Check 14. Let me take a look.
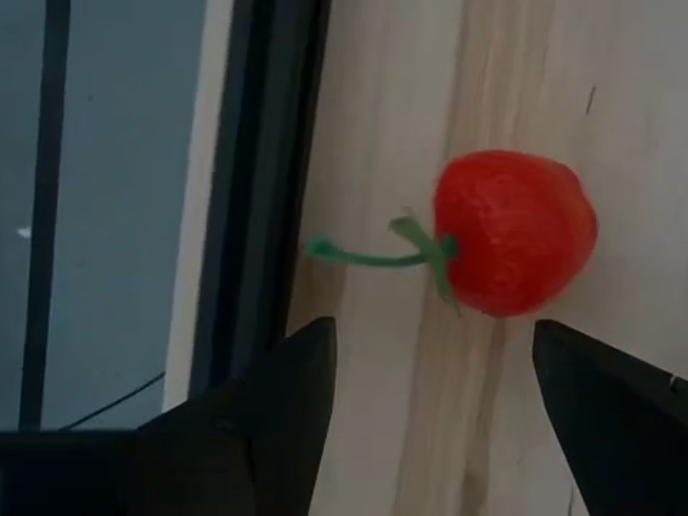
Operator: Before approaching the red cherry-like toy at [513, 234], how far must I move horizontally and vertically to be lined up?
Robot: right by 1.6 centimetres, then up by 2.7 centimetres
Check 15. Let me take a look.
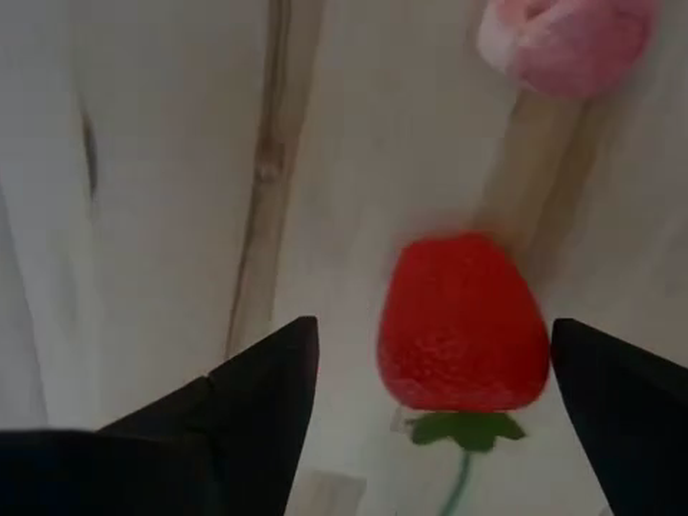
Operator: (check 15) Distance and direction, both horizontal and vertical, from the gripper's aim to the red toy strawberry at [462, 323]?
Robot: right by 0.5 centimetres, then up by 0.9 centimetres
